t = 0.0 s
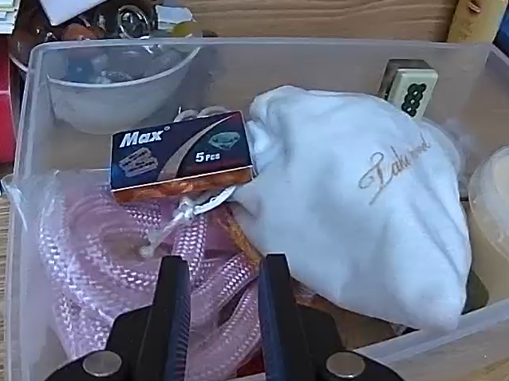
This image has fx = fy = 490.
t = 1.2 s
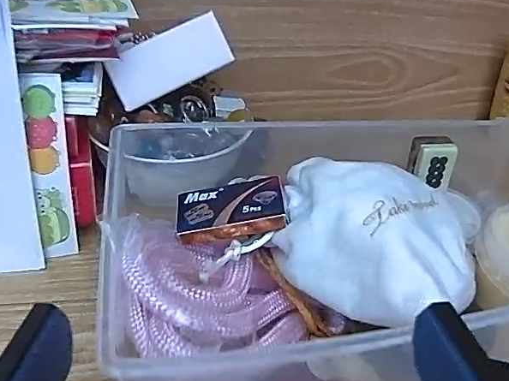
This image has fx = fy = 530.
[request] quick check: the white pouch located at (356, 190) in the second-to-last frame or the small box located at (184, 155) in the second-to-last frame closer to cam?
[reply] The white pouch.
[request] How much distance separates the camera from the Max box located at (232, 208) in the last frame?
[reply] Approximately 8.7 inches.
